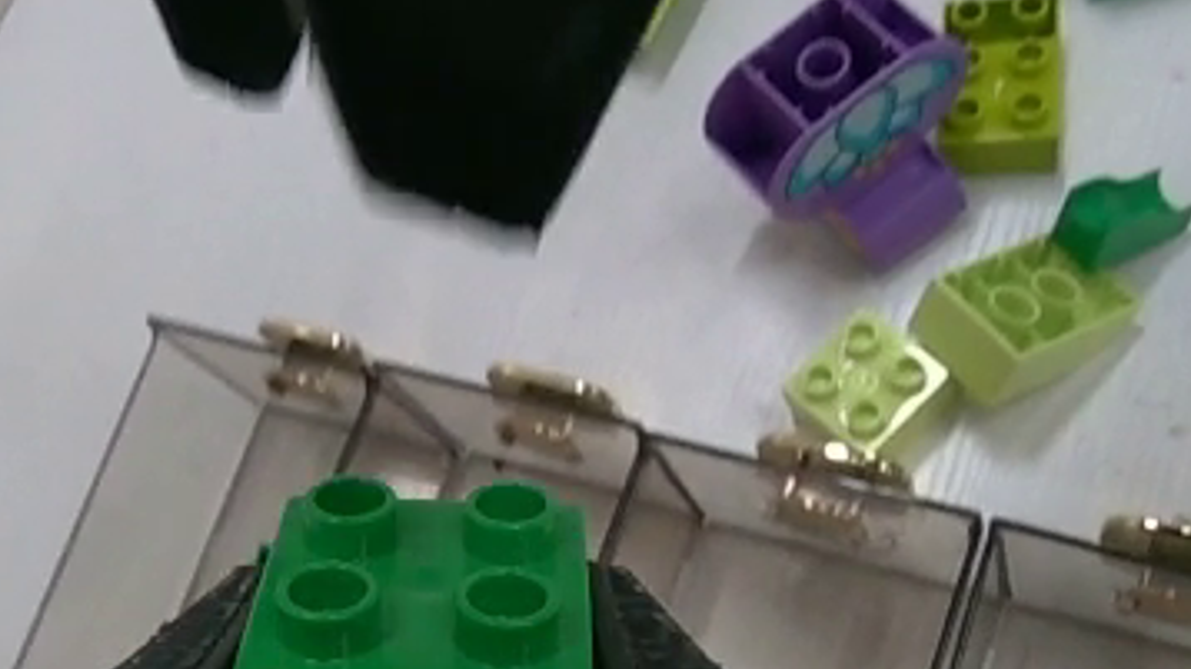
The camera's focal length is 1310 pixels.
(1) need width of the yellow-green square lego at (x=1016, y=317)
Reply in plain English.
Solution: To grasp the yellow-green square lego at (x=1016, y=317), the gripper must open about 3.6 cm.
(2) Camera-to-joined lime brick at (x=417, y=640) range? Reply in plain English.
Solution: The distance between the lens and the joined lime brick at (x=417, y=640) is 11.6 cm.
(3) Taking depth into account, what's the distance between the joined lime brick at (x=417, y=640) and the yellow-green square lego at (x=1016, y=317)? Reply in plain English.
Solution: Taking depth into account, the joined lime brick at (x=417, y=640) and the yellow-green square lego at (x=1016, y=317) are 26.6 cm apart.
